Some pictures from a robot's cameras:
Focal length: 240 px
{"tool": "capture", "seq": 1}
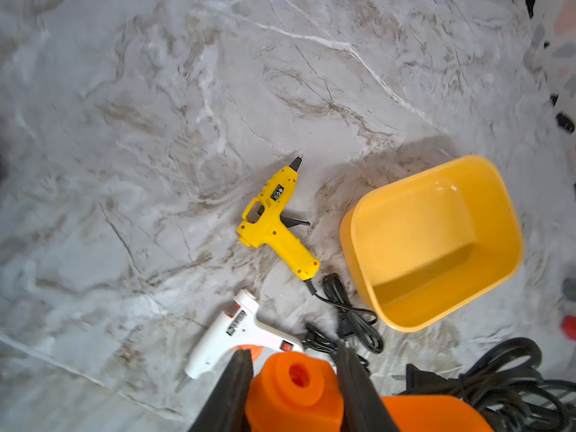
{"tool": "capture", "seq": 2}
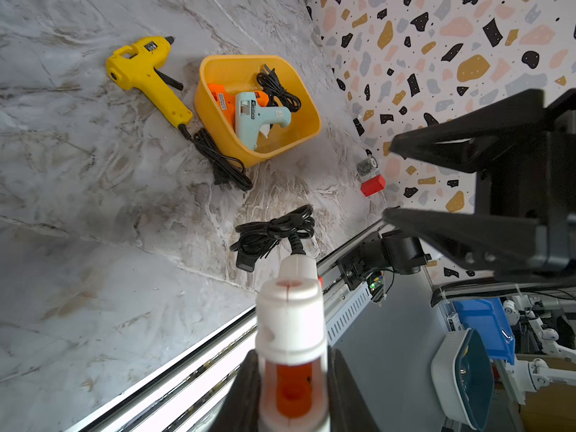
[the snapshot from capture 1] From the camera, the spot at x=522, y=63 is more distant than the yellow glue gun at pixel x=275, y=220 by 16.1 cm.
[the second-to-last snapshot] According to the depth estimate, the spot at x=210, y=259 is 30.5 cm from the camera.
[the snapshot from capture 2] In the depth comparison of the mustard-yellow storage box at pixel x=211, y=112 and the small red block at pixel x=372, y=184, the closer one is the mustard-yellow storage box.
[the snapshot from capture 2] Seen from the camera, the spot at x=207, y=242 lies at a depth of 35.0 cm.
